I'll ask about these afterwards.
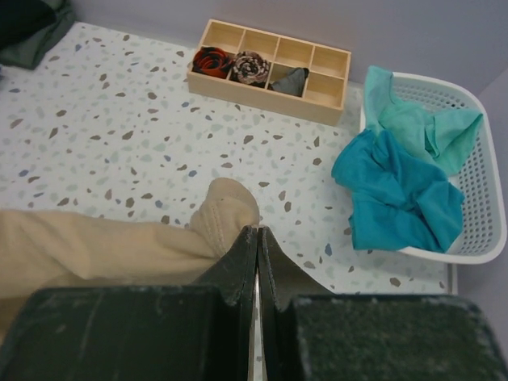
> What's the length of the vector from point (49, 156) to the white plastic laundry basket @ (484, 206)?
77.0 cm
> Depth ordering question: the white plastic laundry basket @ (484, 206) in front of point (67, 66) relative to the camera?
Yes
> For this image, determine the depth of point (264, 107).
64.6 cm
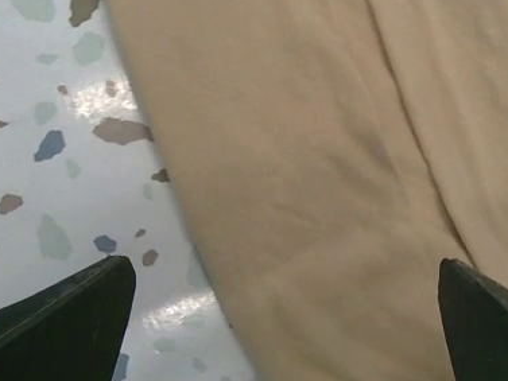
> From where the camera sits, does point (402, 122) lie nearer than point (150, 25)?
No
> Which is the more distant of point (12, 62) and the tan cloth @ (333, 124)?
The tan cloth @ (333, 124)
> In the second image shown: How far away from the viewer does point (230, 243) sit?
25.9 cm
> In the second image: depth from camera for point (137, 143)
24.8 cm
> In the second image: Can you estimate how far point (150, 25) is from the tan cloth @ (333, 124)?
10.2 cm
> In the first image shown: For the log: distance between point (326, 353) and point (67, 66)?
79.5 cm
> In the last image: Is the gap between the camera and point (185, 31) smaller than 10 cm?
No
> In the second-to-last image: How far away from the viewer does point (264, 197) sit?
57.6 cm
